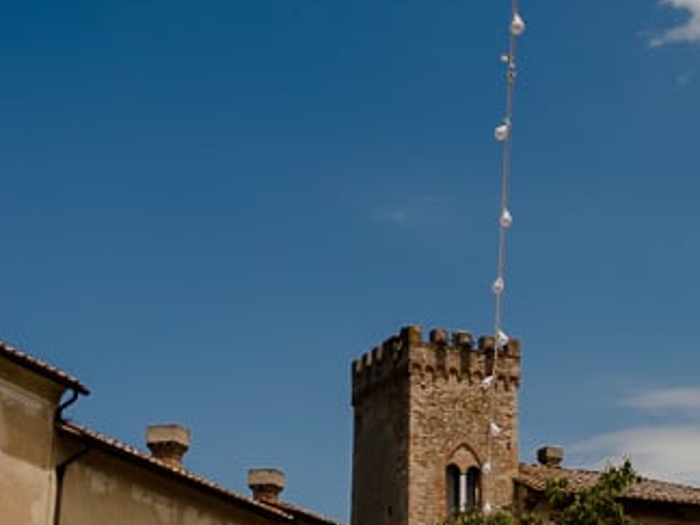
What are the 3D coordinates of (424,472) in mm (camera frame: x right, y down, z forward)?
(2609, 7239, 41352)

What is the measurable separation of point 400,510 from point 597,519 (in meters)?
25.2

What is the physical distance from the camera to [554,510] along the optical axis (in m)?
17.0

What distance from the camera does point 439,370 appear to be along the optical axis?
1691 inches

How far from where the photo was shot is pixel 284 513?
2652 cm

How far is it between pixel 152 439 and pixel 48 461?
609 cm

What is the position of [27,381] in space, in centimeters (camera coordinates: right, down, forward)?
(-514, 193, 1995)

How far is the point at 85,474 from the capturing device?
68.5 ft

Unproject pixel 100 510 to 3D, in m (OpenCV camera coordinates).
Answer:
(-4.25, 4.29, 21.15)

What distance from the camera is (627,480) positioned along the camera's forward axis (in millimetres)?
16475

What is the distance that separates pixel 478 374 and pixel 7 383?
85.6ft

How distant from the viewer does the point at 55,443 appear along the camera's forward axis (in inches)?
798

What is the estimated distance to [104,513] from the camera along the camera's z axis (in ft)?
69.8

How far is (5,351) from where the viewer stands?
62.6 feet

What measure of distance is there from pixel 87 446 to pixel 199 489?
12.3ft

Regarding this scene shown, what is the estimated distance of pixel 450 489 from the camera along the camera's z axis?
41.4m
